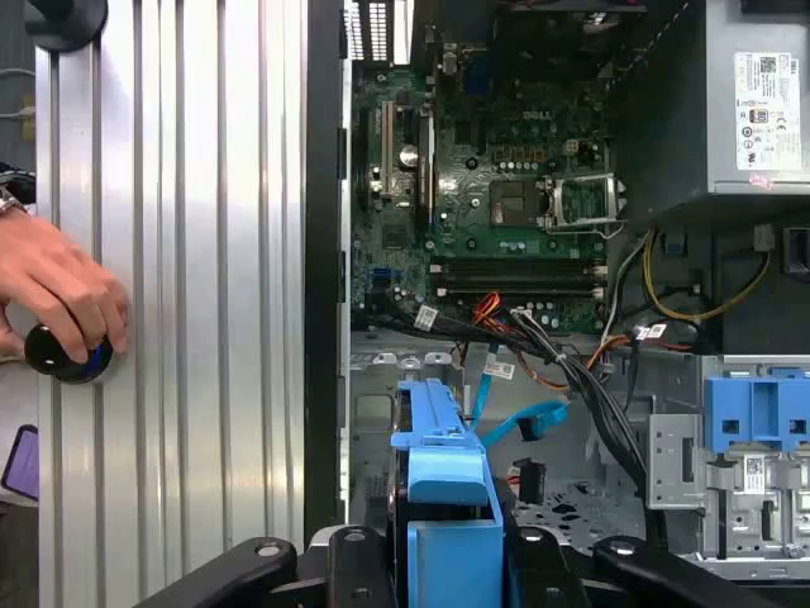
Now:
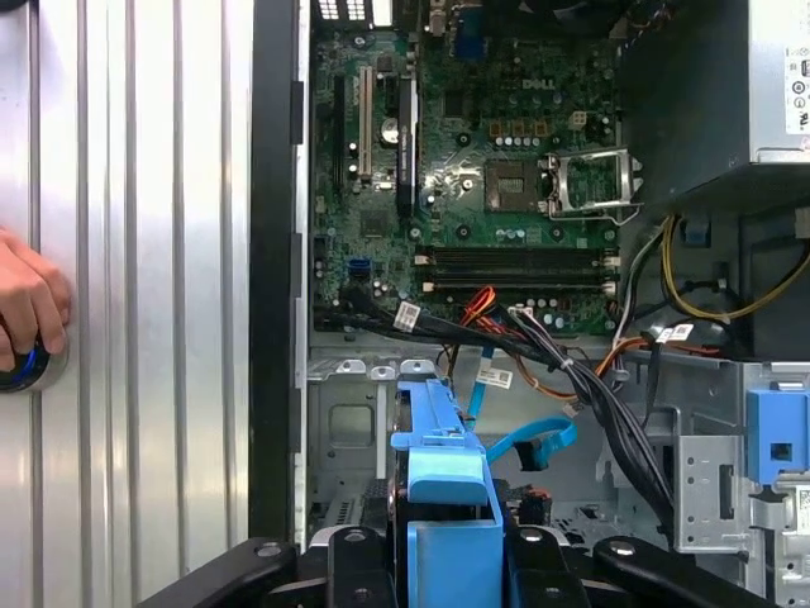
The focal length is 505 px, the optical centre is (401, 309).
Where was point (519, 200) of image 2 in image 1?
[520, 216]
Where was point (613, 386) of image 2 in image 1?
[600, 378]
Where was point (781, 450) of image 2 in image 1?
[731, 425]
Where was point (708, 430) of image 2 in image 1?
[674, 411]
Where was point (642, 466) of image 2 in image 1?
[624, 445]
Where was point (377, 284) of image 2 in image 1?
[397, 289]
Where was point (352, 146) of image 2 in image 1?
[375, 169]
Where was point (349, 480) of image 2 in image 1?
[373, 461]
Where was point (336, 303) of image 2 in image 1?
[361, 306]
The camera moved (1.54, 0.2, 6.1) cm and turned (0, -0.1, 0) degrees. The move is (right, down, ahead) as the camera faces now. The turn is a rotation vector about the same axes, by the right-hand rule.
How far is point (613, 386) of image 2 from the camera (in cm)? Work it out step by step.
Same point in image 1: (600, 378)
Lens distortion: small
With the camera's turn undone = (600, 378) rotated by (0, 0.1, 0) degrees = (601, 378)
Disparity in x = 601 - 613 = -12 px
Pixels from centre = 601 - 401 = 200 px
Depth = (focal length * move right - pixels from centre * move ahead) / disparity = (505 * 1.54 - 200 * 6.1) / (-12) = (777.7 - 1220) / (-12) = -442.3 / (-12) = 36.9 cm
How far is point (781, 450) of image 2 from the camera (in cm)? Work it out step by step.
Same point in image 1: (731, 425)
Lens distortion: small
With the camera's turn undone = (731, 425) rotated by (0, 0.1, 0) degrees = (732, 425)
Disparity in x = 732 - 781 = -49 px
Pixels from centre = 732 - 401 = 331 px
Depth = (focal length * move right - pixels from centre * move ahead) / disparity = (505 * 1.54 - 331 * 6.1) / (-49) = (777.7 - 2019.1) / (-49) = -1241.4 / (-49) = 25.3 cm
